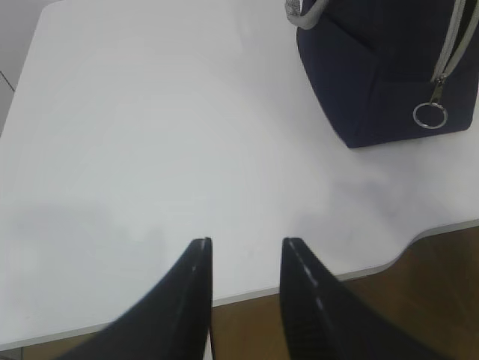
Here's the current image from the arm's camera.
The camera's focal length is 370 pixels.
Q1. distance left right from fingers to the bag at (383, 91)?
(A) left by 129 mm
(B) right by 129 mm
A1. B

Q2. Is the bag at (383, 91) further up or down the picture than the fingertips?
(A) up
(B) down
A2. A

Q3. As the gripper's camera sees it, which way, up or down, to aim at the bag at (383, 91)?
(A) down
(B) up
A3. B

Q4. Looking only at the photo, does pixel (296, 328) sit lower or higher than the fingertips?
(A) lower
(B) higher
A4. A

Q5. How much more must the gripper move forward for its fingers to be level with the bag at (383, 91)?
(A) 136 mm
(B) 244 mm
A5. B

